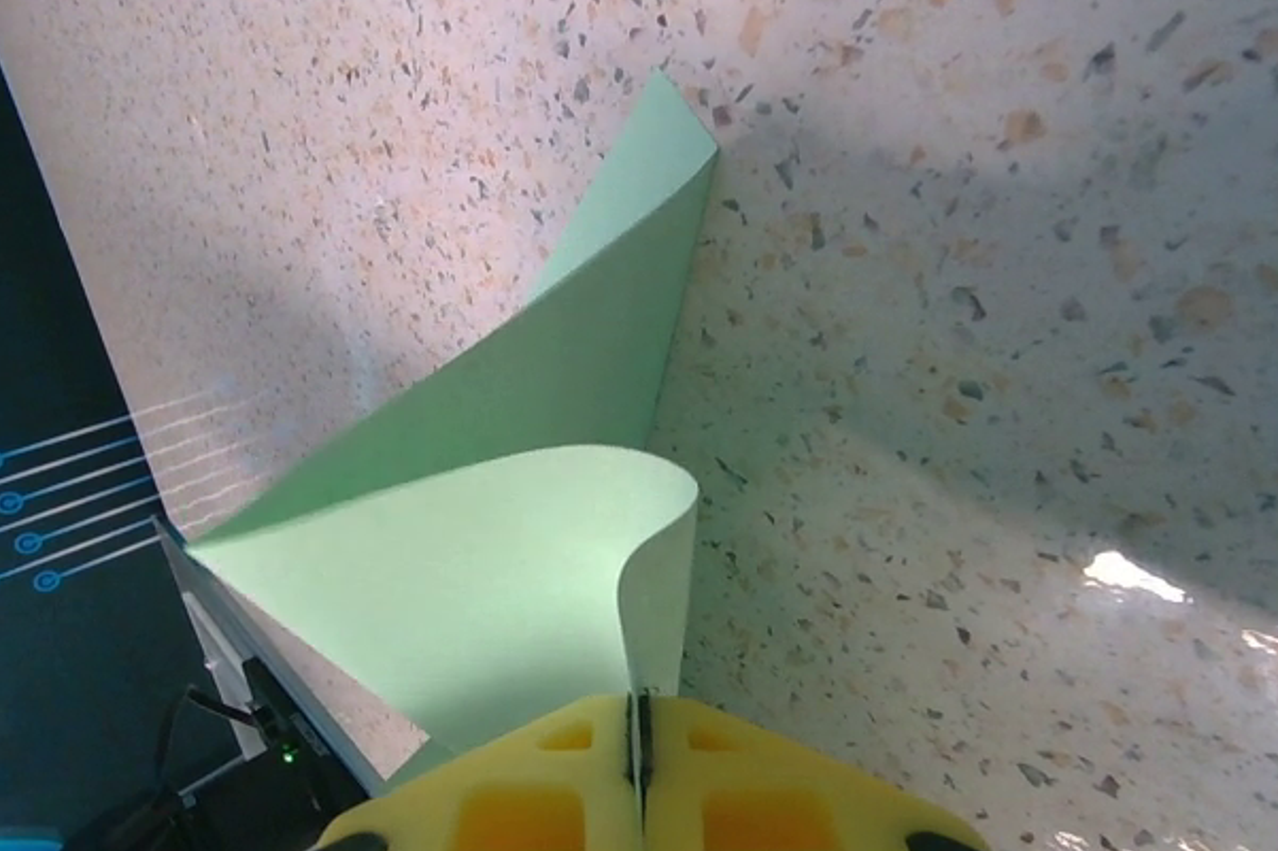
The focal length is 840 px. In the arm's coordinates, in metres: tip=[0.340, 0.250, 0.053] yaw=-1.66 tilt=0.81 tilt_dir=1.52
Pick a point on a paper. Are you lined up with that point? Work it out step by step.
Paper: at (481, 552)
Going straight down, the gripper lands at: (871, 568)
Error right in the image ≈ -0.031 m
Error up in the image ≈ 0.010 m
Image right, in the arm's axes = (cos(yaw), sin(yaw)) = (cos(-1.66), sin(-1.66)) = (-0.089, -0.996)
Image up, in the arm's axes = (-sin(yaw), cos(yaw)) = (0.996, -0.089)
Move = error right · image right + error up · image up = -0.031 · (-0.089, -0.996) + 0.010 · (0.996, -0.089) = (0.013, 0.030) m
Goal = tip + move = (0.340, 0.250) + (0.013, 0.030) = (0.353, 0.280) m
Length of the move = √(0.013² + 0.030²) = 0.033 m
Lined up (within 0.02 m)? 0.033 ≥ 0.02, so no
